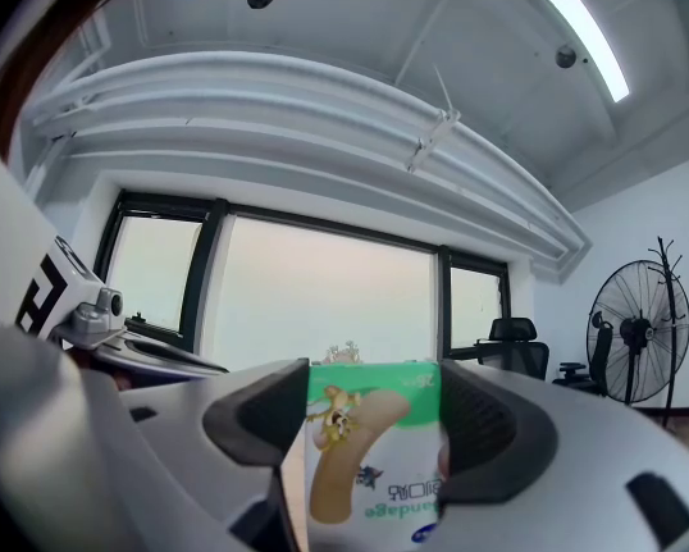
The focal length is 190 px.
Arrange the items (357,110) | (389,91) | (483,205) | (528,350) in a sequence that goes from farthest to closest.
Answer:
(483,205) → (528,350) → (357,110) → (389,91)

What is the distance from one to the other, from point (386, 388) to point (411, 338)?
1435 mm

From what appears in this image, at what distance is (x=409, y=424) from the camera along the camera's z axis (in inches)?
2.96

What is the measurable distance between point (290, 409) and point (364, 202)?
3.705 feet

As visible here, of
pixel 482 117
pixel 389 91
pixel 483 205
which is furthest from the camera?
pixel 482 117

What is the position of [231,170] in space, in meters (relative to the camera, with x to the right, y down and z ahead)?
(-0.644, -0.567, 0.939)

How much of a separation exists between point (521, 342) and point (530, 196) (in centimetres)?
108.1

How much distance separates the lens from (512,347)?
1020 mm

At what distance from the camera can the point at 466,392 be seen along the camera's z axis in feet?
0.20

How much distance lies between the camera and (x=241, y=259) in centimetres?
120.2

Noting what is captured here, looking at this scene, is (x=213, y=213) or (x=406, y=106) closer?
(x=406, y=106)

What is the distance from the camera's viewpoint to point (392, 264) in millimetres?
1440

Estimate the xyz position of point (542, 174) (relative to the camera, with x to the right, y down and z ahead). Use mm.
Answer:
(2911, -1531, 1776)

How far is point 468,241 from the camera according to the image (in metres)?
1.33

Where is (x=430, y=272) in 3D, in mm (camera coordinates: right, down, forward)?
(719, -29, 1509)

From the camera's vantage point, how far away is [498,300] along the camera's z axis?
5.330ft

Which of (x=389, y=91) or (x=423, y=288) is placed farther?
(x=423, y=288)

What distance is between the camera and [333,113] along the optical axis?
0.74 metres

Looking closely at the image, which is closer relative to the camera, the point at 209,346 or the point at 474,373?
the point at 474,373

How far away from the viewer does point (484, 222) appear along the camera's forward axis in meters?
1.33

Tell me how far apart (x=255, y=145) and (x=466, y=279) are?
6.288 ft

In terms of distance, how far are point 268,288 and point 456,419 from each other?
4.142 ft

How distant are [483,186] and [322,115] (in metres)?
1.04
